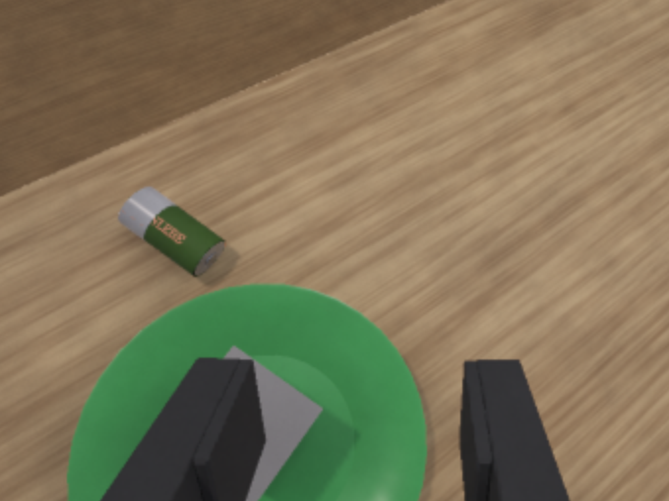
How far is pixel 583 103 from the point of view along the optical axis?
15.11 inches

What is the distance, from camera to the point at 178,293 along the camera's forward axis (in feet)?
1.045

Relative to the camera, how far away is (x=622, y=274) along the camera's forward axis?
34.3 cm

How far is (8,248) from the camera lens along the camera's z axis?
12.59 inches

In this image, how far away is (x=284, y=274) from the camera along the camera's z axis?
1.070 feet

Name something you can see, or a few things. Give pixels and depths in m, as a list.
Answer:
- plate (323, 484): 0.289 m
- battery (172, 230): 0.302 m

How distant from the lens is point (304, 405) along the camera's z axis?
248 mm
